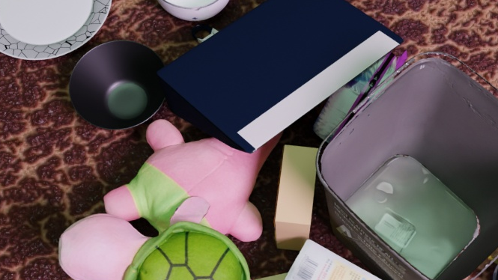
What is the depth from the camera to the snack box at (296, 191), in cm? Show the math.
Edges: (301, 146), (289, 249)
True span parallel to the image plane ≈ 12.2 cm
Span in the image = √((301 − 289)² + (249 − 146)²) = 104 px
Focal length ≈ 690 px
Distance from the camera = focal length × true span / span in the image = 690 × 12.2 / 104 = 80.9 cm
